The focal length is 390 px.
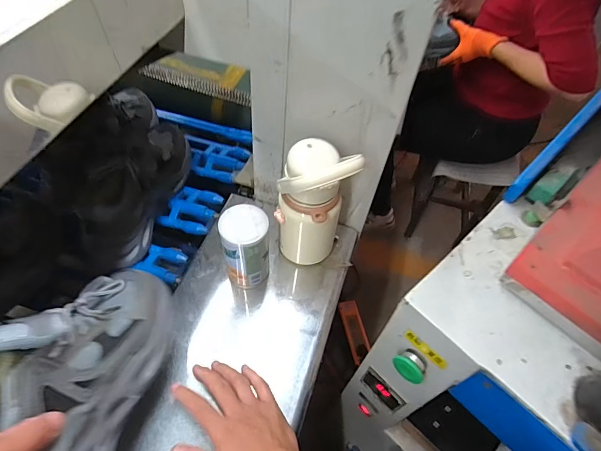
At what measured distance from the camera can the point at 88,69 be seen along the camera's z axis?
1.860ft

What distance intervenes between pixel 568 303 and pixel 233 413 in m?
0.380

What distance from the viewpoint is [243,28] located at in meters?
0.450

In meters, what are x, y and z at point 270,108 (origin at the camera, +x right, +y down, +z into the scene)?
(-0.041, -0.160, 0.526)

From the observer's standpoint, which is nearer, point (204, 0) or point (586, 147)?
point (204, 0)

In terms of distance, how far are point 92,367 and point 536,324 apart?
0.454 metres

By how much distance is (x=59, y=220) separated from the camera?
0.649 metres

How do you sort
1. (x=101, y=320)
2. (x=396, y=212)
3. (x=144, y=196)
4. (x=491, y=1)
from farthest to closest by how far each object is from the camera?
1. (x=396, y=212)
2. (x=491, y=1)
3. (x=144, y=196)
4. (x=101, y=320)

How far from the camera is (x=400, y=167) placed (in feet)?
6.089

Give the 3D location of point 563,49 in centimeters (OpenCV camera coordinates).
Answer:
(56.8, -38.1, 83.3)

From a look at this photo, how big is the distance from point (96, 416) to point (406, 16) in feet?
1.602

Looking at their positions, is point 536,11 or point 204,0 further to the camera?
point 536,11

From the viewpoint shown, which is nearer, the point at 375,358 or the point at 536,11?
the point at 375,358

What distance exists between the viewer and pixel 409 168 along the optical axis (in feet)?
5.983

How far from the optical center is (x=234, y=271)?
1.854 ft

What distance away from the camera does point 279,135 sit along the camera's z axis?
559mm

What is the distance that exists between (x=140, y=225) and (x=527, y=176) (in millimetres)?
565

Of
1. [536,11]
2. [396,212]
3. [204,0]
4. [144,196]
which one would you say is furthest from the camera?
[396,212]

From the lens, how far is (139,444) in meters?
0.463

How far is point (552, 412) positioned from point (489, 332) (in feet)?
0.282

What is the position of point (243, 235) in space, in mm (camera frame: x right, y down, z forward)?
(-74, 13, 496)

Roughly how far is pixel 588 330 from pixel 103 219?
1.974ft

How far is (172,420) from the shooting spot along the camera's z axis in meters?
0.476
